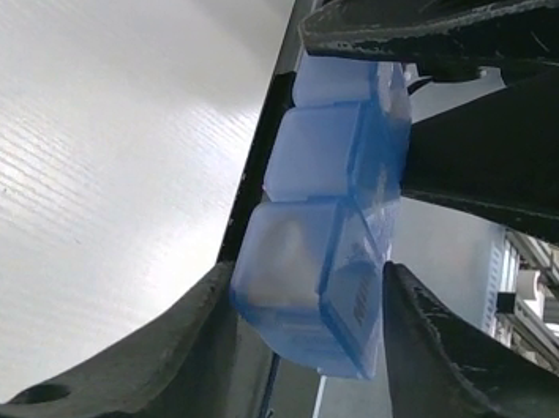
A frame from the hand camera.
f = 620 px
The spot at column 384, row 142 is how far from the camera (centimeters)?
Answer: Around 15.3 centimeters.
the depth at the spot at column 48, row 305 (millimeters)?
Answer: 315 millimeters, roughly.
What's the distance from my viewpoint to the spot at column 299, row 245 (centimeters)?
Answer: It's about 12.7 centimeters away.
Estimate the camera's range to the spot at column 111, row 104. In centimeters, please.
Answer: The camera is 34.7 centimeters from the spot at column 111, row 104.
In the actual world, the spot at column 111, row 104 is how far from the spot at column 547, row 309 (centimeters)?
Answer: It's about 87.2 centimeters.
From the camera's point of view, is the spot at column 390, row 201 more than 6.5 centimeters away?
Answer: Yes
